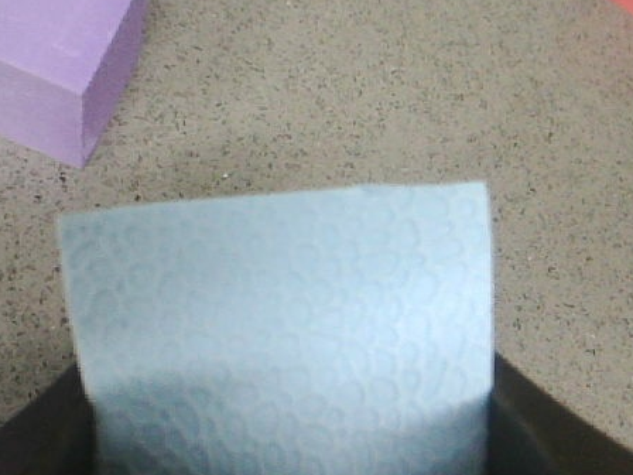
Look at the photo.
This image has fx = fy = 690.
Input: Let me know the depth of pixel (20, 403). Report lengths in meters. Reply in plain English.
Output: Estimated at 0.240 m.
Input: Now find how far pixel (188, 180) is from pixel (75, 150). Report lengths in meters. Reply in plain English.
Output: Roughly 0.048 m in a straight line.
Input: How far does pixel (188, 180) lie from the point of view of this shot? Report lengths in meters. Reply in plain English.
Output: Approximately 0.287 m.
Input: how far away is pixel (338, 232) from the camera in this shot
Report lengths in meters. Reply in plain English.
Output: I'd estimate 0.093 m.
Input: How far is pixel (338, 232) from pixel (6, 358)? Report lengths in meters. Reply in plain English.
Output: approx 0.193 m
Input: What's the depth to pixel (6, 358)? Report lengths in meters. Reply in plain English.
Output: Roughly 0.243 m.
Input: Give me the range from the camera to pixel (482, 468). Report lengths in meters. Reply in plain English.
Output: It's about 0.097 m away.
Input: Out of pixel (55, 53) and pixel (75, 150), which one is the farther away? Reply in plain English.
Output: Pixel (75, 150) lies farther out.
